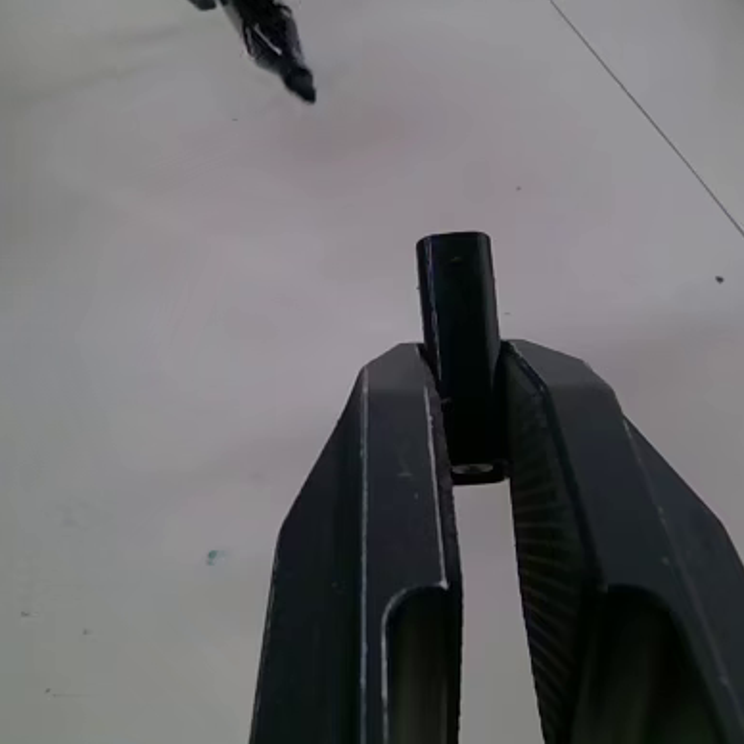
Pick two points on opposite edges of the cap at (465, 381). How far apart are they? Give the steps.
True size: about 3.4 cm
Endpoints: (451, 232), (476, 482)
Apparent size = sqrt((476 - 451)^2 + (482 - 232)^2) = 251 px
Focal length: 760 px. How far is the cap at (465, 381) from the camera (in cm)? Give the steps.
Depth = focal length * true size / apparent size = 760 * 3.4 / 251 = 10.3 cm
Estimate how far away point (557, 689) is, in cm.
6.7
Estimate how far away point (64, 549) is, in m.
0.18
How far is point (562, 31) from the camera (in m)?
0.34
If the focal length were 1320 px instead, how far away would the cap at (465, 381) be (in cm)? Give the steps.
Depth = focal length * true size / apparent size = 1320 * 3.4 / 251 = 17.9 cm
